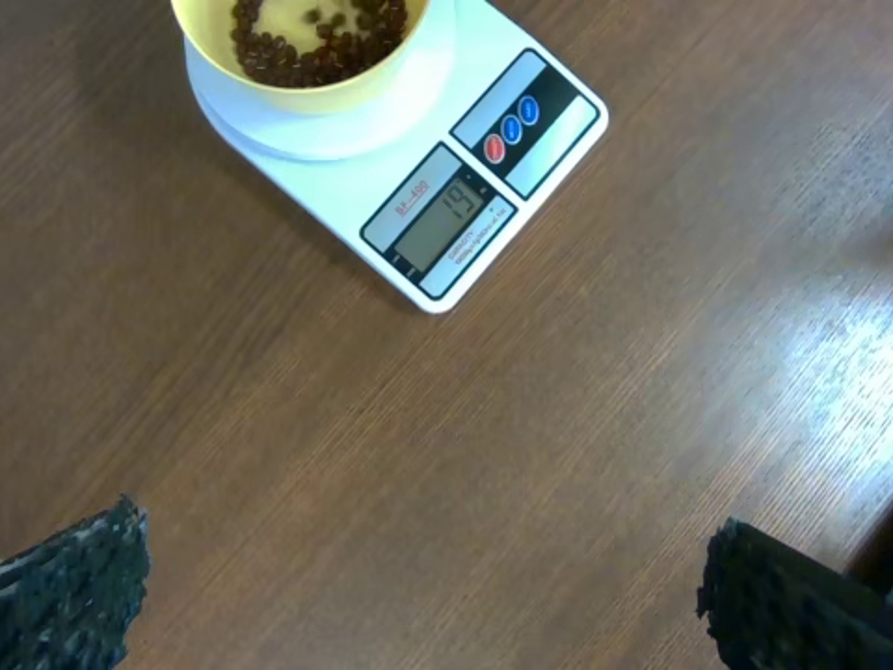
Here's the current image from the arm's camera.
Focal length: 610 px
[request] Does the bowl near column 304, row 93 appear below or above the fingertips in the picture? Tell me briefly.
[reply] The bowl near column 304, row 93 appears above the fingertips in the picture.
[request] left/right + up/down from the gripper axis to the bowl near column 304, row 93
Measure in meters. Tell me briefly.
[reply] It's 0.057 m to the left and 0.051 m up.
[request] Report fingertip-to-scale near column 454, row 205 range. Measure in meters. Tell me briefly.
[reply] About 0.248 m from the scale near column 454, row 205.
